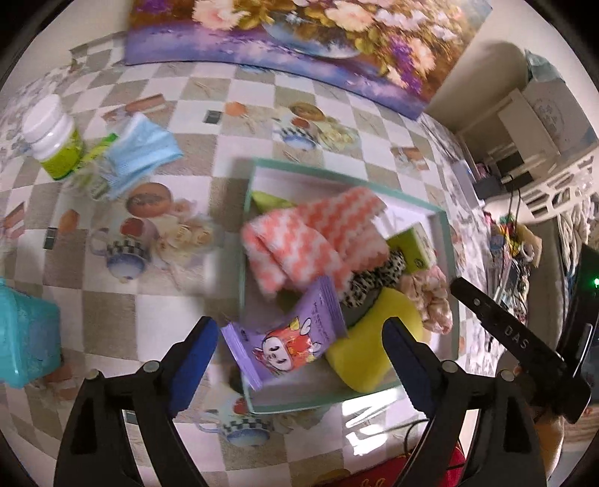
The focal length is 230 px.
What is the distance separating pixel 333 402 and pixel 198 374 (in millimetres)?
146

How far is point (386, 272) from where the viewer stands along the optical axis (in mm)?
214

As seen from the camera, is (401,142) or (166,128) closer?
(166,128)

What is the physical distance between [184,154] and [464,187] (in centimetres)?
53.8

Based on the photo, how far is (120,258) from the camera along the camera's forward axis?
17.0cm

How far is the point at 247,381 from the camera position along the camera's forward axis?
0.543ft

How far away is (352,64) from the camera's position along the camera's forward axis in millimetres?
290

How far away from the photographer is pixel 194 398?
0.545ft

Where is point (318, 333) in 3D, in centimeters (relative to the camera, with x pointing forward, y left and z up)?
(16.9, -1.5, -5.9)

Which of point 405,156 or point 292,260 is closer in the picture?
point 292,260

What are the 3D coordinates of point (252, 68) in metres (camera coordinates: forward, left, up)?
(0.278, 0.076, 0.312)

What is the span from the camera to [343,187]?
0.258m

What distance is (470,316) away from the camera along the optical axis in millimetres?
324

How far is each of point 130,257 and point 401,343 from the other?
0.224 m

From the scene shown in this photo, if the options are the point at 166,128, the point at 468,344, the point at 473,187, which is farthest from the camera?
the point at 473,187

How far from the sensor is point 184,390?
2.68 inches

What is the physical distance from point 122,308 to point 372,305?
0.780 feet

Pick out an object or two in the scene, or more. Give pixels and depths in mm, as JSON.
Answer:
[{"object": "pink floral scrunchie", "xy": [431, 296], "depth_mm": 236}, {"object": "green tissue pack", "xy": [412, 247], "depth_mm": 216}, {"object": "yellow sponge", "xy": [371, 348], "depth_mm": 187}, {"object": "leopard scrunchie", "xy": [371, 281], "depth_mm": 212}, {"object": "purple cartoon packet", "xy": [288, 341], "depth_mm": 160}, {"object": "pink zigzag cloth", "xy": [311, 240], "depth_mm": 188}]
